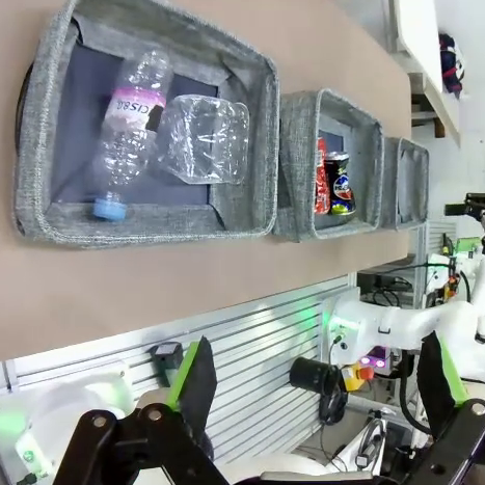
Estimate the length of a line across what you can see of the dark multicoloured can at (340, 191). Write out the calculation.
Physical span ≈ 11.7 cm
Edge pixels: (336, 151), (343, 214)
Span in pixels = sqrt((343 - 336)^2 + (214 - 151)^2) = 63 px
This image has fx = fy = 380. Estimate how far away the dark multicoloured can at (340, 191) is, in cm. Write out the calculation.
Distance from the camera = focal length * physical span / span in pixels = 380 * 11.7 / 63 = 70.6 cm
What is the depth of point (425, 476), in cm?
7.1
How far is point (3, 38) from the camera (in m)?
0.224
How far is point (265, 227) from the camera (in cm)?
44.3
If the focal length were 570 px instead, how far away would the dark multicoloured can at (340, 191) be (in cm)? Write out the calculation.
Distance from the camera = focal length * physical span / span in pixels = 570 * 11.7 / 63 = 105.9 cm
